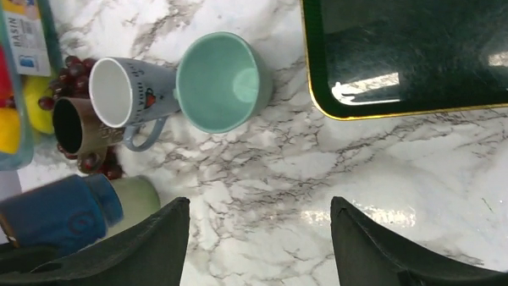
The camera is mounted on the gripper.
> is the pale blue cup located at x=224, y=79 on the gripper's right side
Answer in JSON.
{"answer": false}
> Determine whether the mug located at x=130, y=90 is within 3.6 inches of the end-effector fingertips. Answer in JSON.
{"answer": false}
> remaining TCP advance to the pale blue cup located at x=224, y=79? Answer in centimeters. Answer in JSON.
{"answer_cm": 20.5}
